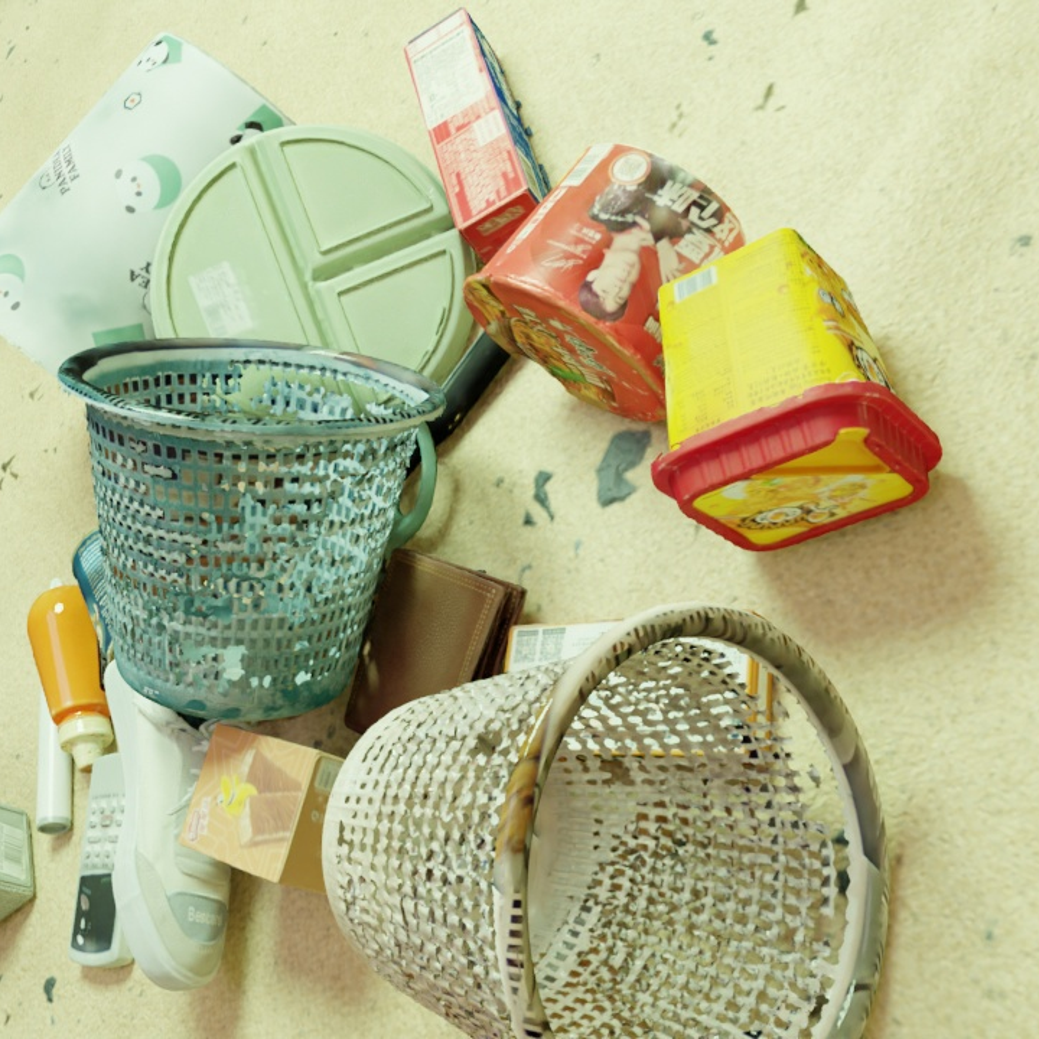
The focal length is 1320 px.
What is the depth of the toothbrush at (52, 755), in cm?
106.8
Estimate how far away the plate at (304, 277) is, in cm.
90.8
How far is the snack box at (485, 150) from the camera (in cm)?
92.2
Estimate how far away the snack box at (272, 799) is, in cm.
79.4
